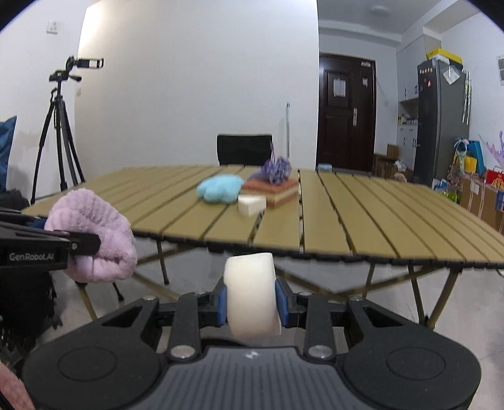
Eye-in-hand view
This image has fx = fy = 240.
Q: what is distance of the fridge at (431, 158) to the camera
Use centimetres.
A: 208.5
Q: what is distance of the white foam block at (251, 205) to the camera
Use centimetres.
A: 34.6
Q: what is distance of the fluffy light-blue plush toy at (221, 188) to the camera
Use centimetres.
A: 39.6
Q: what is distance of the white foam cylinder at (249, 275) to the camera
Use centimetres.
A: 12.8
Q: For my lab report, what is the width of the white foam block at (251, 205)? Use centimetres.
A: 4.5
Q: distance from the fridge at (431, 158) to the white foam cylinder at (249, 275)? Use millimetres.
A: 2986
